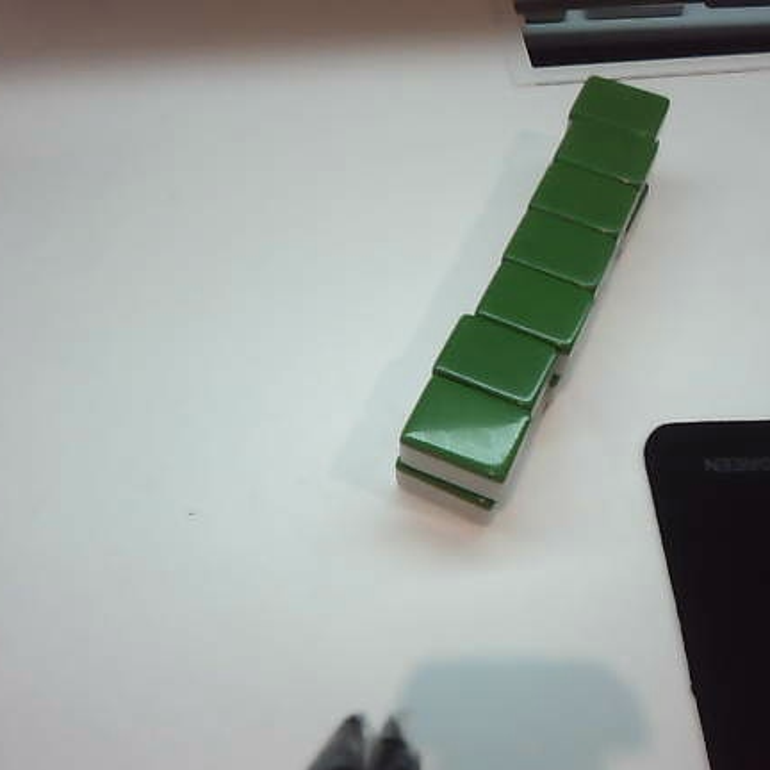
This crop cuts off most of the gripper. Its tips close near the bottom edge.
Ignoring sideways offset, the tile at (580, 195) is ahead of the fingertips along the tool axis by 12.3 in.
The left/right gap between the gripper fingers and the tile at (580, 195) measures 2.6 in to the right.
